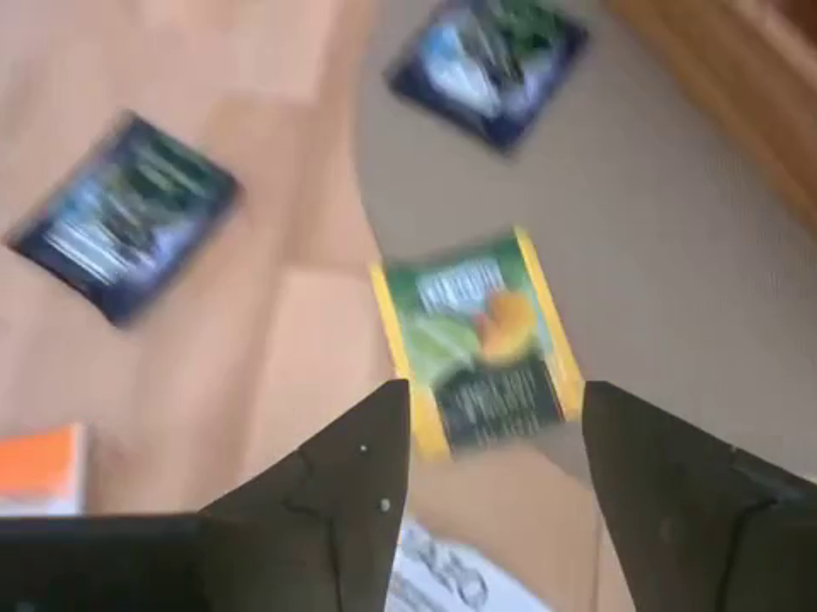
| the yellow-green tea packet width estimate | 0.066 metres. |
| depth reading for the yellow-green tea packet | 0.209 metres. |
